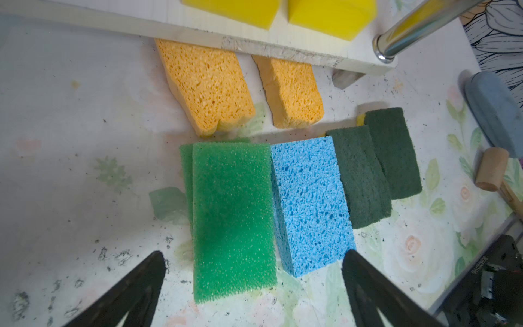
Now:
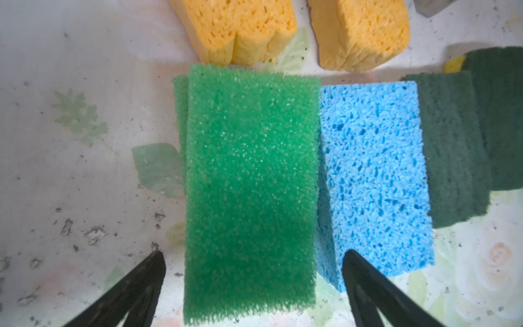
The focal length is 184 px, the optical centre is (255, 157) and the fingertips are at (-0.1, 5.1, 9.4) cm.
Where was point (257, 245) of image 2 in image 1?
[238, 248]
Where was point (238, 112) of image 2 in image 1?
[223, 168]
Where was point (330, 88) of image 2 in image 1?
[278, 145]
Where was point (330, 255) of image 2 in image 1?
[288, 253]
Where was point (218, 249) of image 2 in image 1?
[214, 252]
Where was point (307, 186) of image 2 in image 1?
[267, 208]
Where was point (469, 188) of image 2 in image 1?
[377, 199]
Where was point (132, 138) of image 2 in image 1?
[149, 185]
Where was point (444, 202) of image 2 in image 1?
[361, 210]
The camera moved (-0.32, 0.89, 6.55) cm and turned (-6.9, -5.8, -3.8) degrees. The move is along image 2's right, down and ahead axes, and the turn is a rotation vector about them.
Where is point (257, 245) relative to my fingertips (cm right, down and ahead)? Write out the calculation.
Same point in image 1: (238, 248)
Lens distortion: small, but non-square pixels can throw off triangulation
Estimated depth ≈ 9.1 cm
Right of the camera ≈ 0.1 cm
Down from the camera ≈ 4.1 cm
From the fingertips = (right, down, depth) - fingertips = (0.1, 4.1, 9.1) - (-0.1, 5.1, 9.4) = (0.2, -1.0, -0.3) cm
Between the fingers? maybe
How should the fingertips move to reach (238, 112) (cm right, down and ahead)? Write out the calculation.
Same point in image 1: (223, 168)
Lens distortion: small, but non-square pixels can throw off triangulation
Estimated depth ≈ 9.1 cm
Right of the camera = (x - centre x) * depth / focal length = (238 - 255) * 9.1 / 184 = -0.8 cm
Down from the camera = (y - centre y) * depth / focal length = (112 - 157) * 9.1 / 184 = -2.2 cm
From the fingertips = (right, down, depth) - fingertips = (-0.8, -2.2, 9.1) - (-0.1, 5.1, 9.4) = (-0.7, -7.3, -0.3) cm
Between the fingers? no
